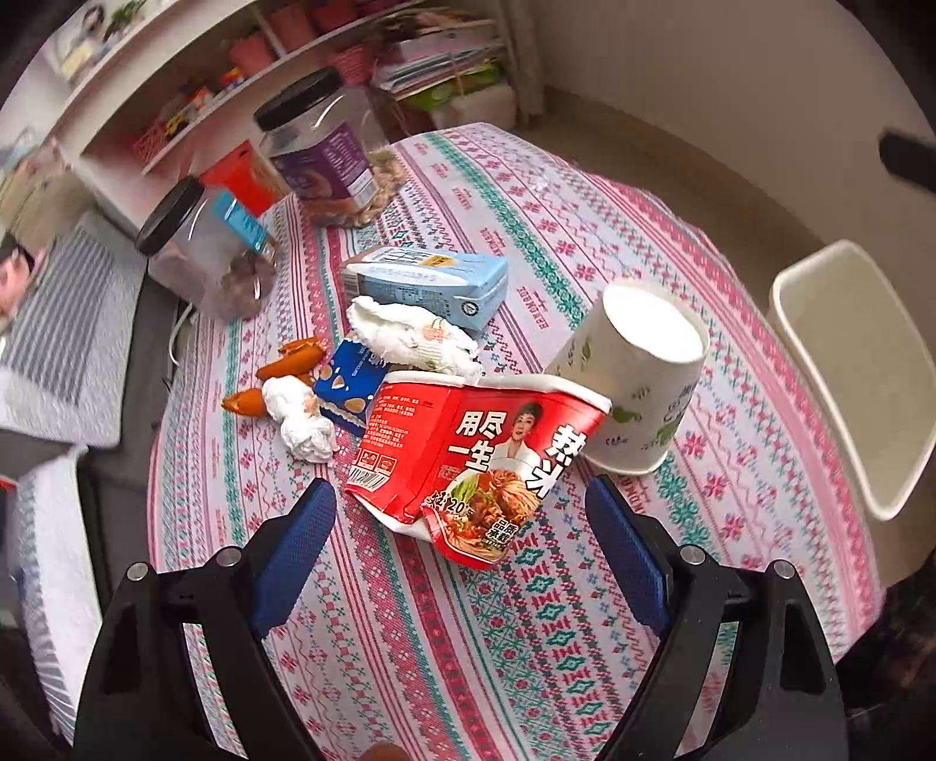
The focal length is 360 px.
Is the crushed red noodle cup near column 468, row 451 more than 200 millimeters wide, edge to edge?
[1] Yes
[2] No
2
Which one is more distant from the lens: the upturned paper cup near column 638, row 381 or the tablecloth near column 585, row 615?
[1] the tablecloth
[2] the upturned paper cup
1
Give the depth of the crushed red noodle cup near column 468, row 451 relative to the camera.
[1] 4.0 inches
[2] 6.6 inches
2
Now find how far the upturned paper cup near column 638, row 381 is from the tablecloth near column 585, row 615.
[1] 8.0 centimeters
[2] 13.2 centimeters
2
